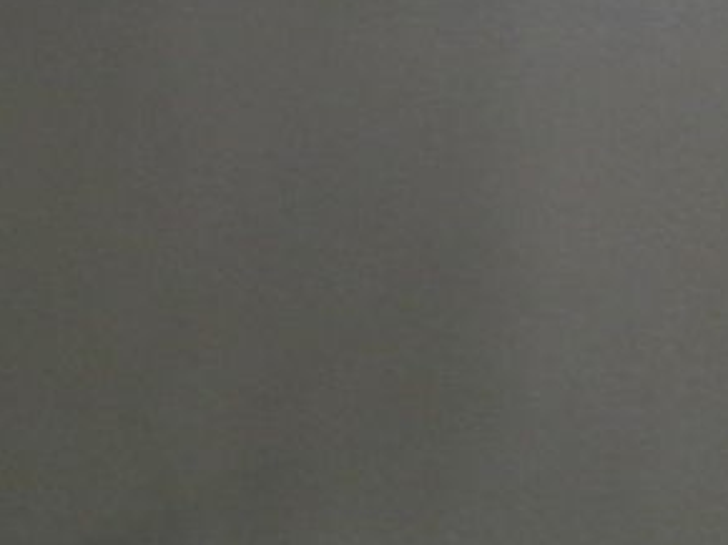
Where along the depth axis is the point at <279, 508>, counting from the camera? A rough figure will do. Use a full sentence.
Measured from the camera, the point at <279, 508> is 29 cm away.

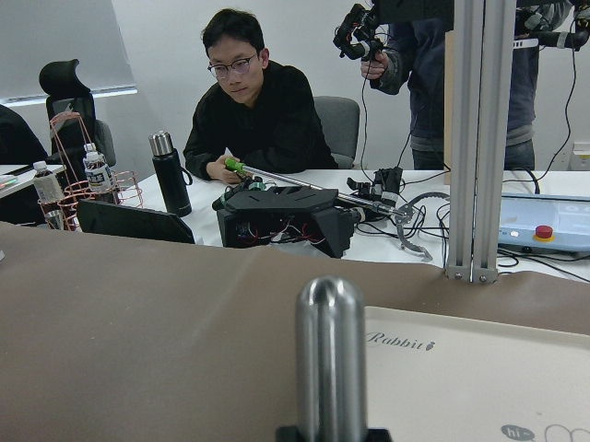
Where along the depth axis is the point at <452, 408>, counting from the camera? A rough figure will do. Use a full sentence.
Measured from the camera, the point at <452, 408> is 43 cm away.

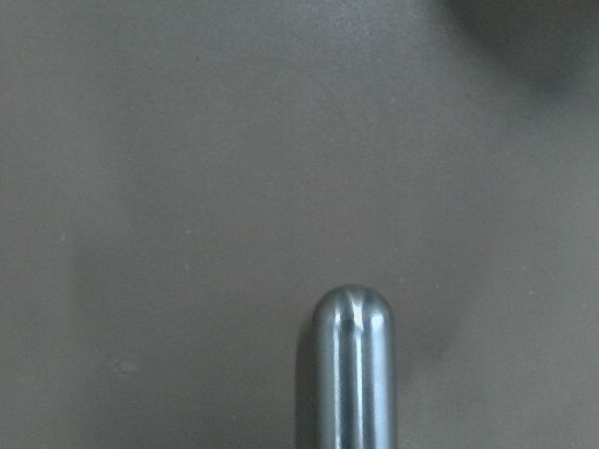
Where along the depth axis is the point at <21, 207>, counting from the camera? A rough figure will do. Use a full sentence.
Measured from the camera, the point at <21, 207> is 17 cm away.

